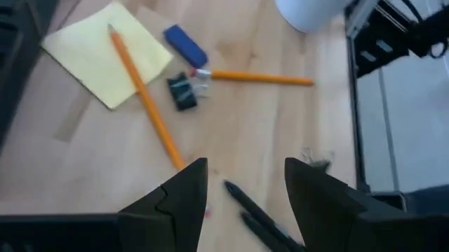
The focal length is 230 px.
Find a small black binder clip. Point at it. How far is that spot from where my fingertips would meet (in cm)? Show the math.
Where the fingertips would meet: at (247, 167), depth ~ 11.0 cm
Small black binder clip: at (183, 92), depth ~ 20.9 cm
Forward = object depth - fingertip depth = 20.9 - 11.0 = 9.9 cm
Right of the fingertips ~ -5.0 cm
Down from the fingertips ~ -5.2 cm
Straight-line distance = sqrt(forward**2 + right**2 + down**2) = sqrt(9.9**2 + (-5.0)**2 + (-5.2)**2) = 12.2 cm
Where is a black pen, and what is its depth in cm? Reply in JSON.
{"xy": [256, 213], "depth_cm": 20.8}
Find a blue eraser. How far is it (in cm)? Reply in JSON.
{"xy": [186, 46], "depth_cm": 23.1}
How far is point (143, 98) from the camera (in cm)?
19.6
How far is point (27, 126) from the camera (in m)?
0.156
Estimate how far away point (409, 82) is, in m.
2.471
